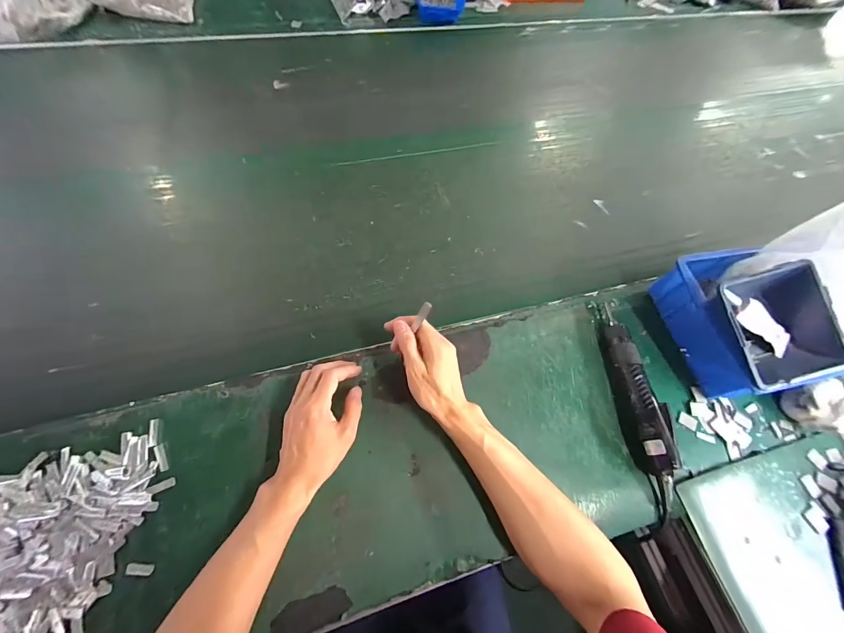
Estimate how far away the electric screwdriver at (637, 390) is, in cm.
49.9
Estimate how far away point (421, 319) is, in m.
0.41
